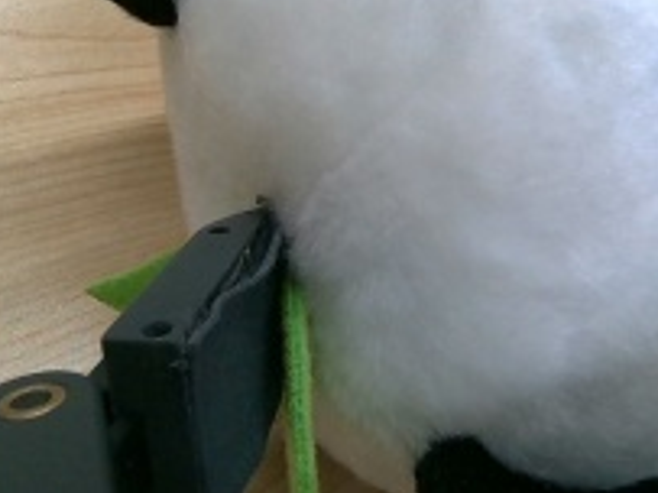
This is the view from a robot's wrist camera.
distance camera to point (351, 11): 9 cm
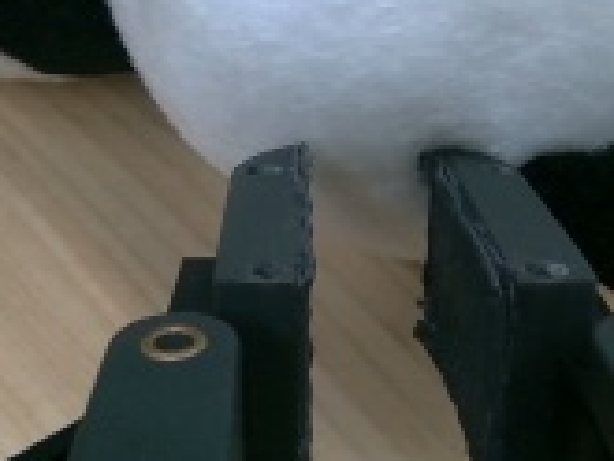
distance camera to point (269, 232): 8 cm
